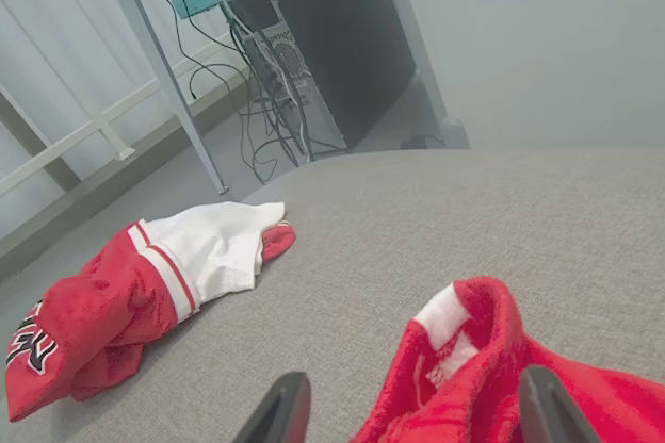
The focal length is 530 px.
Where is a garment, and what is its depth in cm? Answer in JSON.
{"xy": [178, 260], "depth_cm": 34.4}
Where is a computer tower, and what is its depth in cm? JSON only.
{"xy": [320, 6], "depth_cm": 107.3}
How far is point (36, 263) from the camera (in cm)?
146.3
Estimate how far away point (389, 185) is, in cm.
41.6
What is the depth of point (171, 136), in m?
1.604
